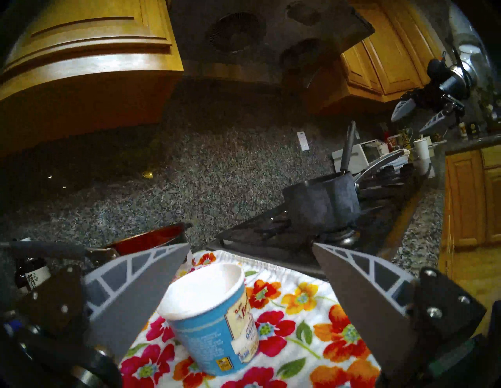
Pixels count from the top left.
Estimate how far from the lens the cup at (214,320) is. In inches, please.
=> ~5.6 inches
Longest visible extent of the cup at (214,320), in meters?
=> ~0.110 meters
